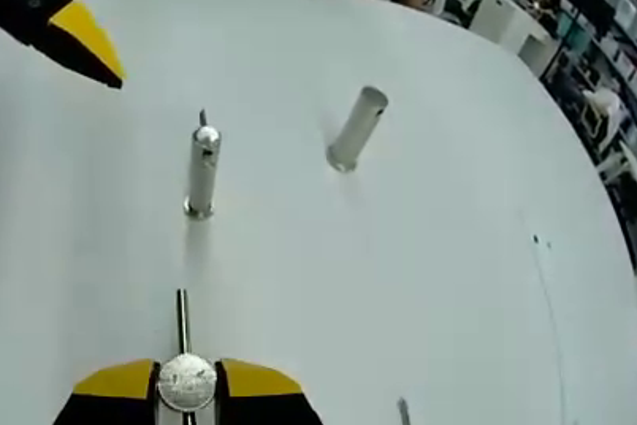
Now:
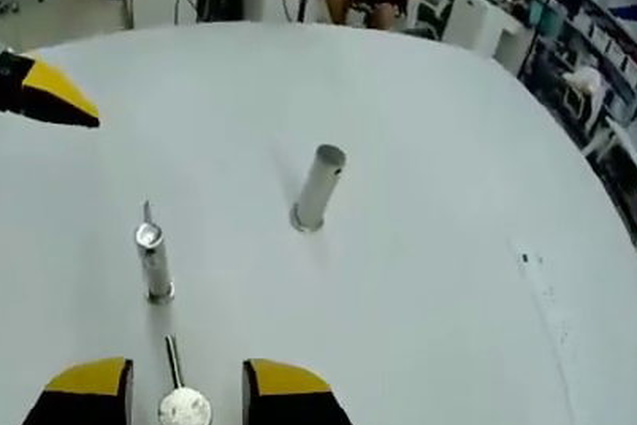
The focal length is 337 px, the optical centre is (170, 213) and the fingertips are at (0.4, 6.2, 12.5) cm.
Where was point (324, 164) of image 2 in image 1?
[367, 103]
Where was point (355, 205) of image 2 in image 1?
[387, 155]
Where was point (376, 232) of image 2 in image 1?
[403, 181]
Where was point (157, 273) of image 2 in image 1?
[205, 181]
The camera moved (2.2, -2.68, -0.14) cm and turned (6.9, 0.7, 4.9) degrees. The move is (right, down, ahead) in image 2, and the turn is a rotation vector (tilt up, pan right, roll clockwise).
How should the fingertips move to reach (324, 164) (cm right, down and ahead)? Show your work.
In image 1: (367, 103)
Lens distortion: too large to triangulate
Depth by eye ≈ 18.3 cm
Right of the camera ≈ 9.1 cm
Down from the camera ≈ -2.9 cm
From the fingertips = (right, down, depth) - fingertips = (9.1, -2.9, 18.3) - (0.4, 6.2, 12.5) = (8.7, -9.1, 5.8) cm
Between the fingers? no
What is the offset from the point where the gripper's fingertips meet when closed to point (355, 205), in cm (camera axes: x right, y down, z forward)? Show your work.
In image 1: (387, 155)
Lens distortion: too large to triangulate
Depth by eye ≈ 23.9 cm
Right of the camera ≈ 14.7 cm
Down from the camera ≈ -0.6 cm
From the fingertips = (right, down, depth) - fingertips = (14.7, -0.6, 23.9) - (0.4, 6.2, 12.5) = (14.3, -6.8, 11.4) cm
Between the fingers? no
